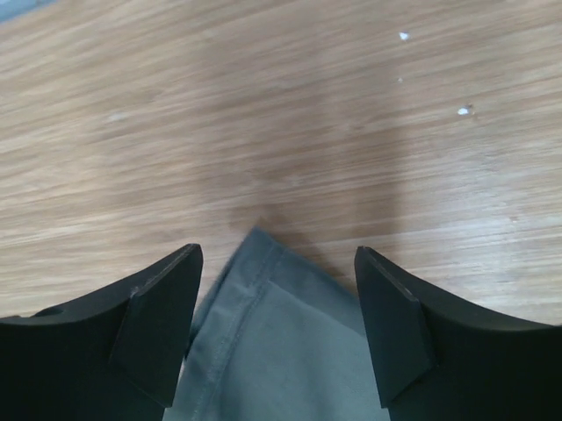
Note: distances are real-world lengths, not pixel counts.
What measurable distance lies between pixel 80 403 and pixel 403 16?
0.494ft

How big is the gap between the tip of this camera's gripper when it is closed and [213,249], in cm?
3.9

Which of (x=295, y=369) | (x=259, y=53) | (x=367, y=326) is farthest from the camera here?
(x=295, y=369)

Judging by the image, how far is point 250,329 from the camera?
0.169m

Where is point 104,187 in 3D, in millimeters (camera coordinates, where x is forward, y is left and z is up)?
(177, 92, 12)

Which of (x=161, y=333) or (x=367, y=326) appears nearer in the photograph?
(x=161, y=333)

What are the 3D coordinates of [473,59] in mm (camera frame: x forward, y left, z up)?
(125, -70, 56)

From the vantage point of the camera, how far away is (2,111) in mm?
180

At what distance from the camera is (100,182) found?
177 millimetres

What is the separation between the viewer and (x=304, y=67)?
0.140 meters

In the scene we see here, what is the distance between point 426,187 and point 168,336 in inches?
4.39

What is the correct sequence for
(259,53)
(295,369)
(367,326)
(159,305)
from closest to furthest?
(159,305)
(367,326)
(259,53)
(295,369)

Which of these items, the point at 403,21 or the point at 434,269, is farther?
the point at 434,269

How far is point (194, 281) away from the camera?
133 millimetres

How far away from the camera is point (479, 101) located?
128mm

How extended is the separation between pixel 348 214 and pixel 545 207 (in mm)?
76

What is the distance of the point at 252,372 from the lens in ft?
0.571

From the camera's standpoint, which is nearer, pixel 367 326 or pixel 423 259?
pixel 367 326

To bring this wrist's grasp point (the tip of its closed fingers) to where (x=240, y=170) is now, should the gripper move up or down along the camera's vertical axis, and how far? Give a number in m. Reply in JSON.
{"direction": "up", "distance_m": 0.036}

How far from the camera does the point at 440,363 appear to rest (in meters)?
0.066

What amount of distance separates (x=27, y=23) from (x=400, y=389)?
217 millimetres

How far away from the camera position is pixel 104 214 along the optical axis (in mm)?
182

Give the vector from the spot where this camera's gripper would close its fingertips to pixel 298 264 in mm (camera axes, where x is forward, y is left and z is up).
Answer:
(11, -10, -7)

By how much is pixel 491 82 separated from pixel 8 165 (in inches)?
9.38

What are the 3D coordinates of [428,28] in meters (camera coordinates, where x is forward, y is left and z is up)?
(0.126, -0.054, 0.067)

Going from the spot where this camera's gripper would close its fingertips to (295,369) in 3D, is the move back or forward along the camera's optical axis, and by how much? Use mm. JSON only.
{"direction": "forward", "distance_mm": 20}

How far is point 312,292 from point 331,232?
1.16 inches
